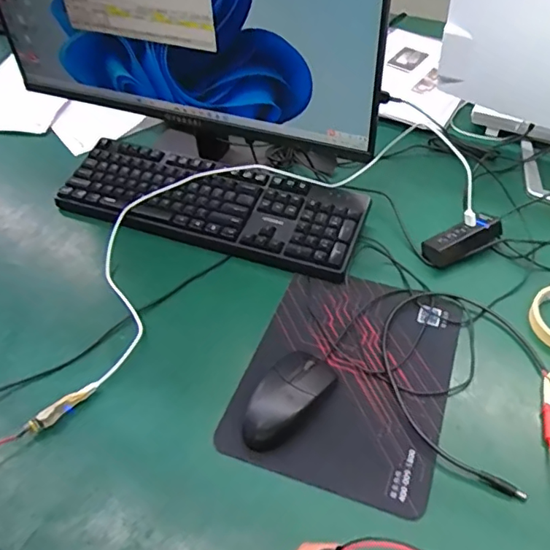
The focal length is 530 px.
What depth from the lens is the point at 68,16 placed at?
0.67 meters

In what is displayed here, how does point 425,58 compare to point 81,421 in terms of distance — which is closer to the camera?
point 81,421

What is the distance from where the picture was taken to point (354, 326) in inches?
24.30

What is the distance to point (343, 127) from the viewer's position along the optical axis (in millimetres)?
644

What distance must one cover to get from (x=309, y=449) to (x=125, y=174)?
491 millimetres

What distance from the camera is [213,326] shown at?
2.115ft

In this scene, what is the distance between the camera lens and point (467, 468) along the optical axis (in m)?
0.51

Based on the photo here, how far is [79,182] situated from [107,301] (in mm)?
236

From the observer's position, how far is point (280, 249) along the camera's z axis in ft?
2.23

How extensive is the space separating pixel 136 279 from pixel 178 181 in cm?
16.6

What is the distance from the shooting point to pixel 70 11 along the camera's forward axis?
65.7cm

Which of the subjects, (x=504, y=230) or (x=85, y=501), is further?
(x=504, y=230)

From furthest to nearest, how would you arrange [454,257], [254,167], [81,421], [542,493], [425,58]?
[425,58]
[254,167]
[454,257]
[81,421]
[542,493]

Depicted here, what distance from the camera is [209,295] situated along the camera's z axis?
0.67m

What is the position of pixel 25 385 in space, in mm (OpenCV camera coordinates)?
(-272, 120, 608)

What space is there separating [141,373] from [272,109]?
355 millimetres

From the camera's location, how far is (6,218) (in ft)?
2.67

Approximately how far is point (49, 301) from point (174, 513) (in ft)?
1.07

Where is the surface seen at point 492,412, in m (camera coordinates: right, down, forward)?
(0.225, 0.142, 0.541)

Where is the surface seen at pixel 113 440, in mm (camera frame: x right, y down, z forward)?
(-161, 166, 555)

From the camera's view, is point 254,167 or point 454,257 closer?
point 454,257

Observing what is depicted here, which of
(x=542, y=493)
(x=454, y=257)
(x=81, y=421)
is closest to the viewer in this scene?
(x=542, y=493)

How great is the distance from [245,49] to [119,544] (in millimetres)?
533
